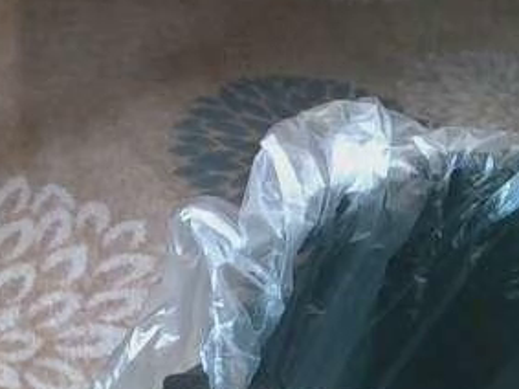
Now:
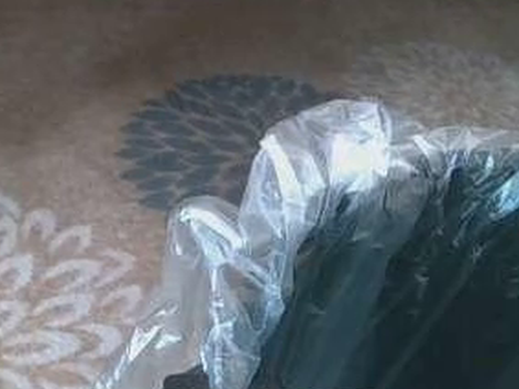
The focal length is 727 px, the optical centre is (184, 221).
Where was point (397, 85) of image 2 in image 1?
[452, 94]
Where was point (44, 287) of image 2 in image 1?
[98, 280]
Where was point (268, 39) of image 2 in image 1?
[323, 41]
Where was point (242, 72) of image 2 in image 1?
[297, 73]
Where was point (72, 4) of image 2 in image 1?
out of view
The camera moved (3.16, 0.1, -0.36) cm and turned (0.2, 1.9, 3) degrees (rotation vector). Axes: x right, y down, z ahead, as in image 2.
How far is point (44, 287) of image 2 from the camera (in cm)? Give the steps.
In image 1: (98, 280)
Lens distortion: small
Without the rotation = (98, 280) rotated by (-0.2, -1.9, -3) degrees = (77, 288)
Parallax in x = 77 - 44 = 33 px
Pixels from centre = 77 - 184 = -107 px
Depth = (focal length * move right - pixels from centre * move ahead) / parallax = (727 * 3.16 - (-107) * (-0.36)) / 33 = (2297.32 - 38.52) / 33 = 2258.8 / 33 = 68.4 cm
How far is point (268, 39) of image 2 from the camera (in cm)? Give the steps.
In image 1: (323, 41)
Lens distortion: small
Without the rotation = (323, 41) rotated by (-0.2, -1.9, -3) degrees = (289, 38)
Parallax in x = 289 - 268 = 21 px
Pixels from centre = 289 - 184 = 105 px
Depth = (focal length * move right - pixels from centre * move ahead) / parallax = (727 * 3.16 - 105 * (-0.36)) / 21 = (2297.32 - (-37.8)) / 21 = 2335.12 / 21 = 111.2 cm
